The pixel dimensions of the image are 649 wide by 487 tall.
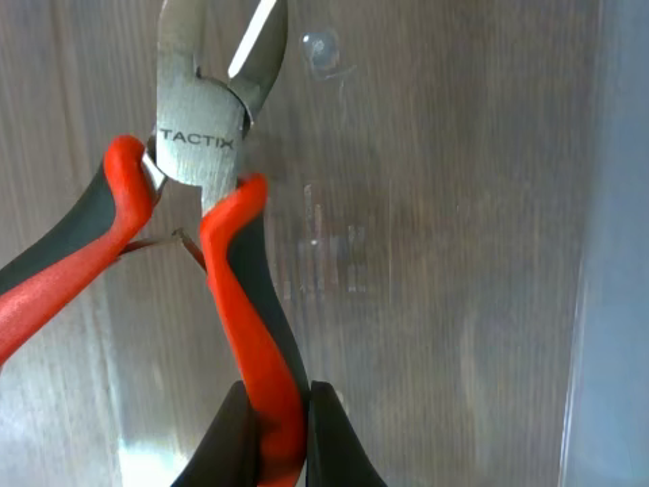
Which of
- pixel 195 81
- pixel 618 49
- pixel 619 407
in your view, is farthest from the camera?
pixel 619 407

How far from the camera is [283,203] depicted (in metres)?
0.147

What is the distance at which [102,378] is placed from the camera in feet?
0.507

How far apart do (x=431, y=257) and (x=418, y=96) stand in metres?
0.054

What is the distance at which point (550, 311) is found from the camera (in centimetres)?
16.0

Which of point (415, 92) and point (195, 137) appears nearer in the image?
point (195, 137)

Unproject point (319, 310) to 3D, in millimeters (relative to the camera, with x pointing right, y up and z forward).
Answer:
(-2, -23, 155)

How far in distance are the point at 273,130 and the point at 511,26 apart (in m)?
0.081

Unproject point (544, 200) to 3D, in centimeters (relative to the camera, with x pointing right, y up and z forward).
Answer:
(7.2, 1.4, 15.4)

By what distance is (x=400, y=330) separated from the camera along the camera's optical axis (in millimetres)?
160

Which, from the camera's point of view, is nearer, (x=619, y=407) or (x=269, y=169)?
(x=269, y=169)

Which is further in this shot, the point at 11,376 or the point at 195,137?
the point at 11,376

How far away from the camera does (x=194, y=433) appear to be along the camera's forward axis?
160 millimetres

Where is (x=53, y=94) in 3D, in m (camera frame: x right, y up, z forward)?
(-0.090, 0.050, 0.135)

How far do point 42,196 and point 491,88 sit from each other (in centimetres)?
15.4

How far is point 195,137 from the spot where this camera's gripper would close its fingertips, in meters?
0.058

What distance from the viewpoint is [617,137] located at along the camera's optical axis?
147mm

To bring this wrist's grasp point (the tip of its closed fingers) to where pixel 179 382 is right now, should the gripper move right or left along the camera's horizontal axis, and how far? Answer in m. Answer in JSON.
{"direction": "left", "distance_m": 0.043}

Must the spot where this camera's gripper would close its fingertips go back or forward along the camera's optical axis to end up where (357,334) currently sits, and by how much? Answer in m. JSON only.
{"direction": "forward", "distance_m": 0.064}

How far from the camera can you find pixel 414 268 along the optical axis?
0.514 feet

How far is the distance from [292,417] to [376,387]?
9.0cm

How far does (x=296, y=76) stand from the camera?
140mm

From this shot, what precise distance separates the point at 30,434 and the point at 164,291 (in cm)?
8.1

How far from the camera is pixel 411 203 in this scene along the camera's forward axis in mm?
152

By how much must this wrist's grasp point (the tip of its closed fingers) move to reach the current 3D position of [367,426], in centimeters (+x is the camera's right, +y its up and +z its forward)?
(2.6, -3.4, 7.2)

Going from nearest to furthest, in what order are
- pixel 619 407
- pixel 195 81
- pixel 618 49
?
pixel 195 81, pixel 618 49, pixel 619 407

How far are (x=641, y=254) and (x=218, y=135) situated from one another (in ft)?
0.475
